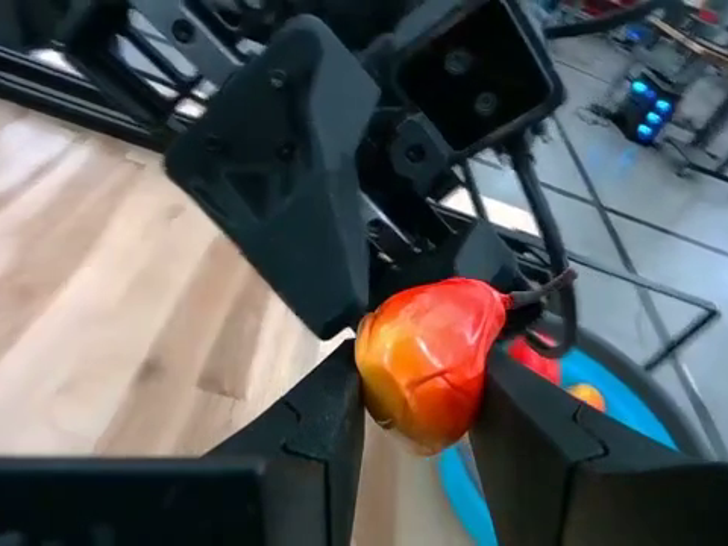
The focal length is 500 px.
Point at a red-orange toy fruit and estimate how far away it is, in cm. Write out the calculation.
Pixel: (431, 331)
Edges: (399, 431), (444, 281)
Size in pixels = sqrt((444 - 399)**2 + (431 - 281)**2) = 157 px
Actual size ~ 3.0 cm
Depth = focal length * actual size / size in pixels = 500 * 3.0 / 157 = 9.6 cm
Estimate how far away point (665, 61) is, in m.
4.515
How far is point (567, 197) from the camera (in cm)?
304.9
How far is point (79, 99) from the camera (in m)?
0.571
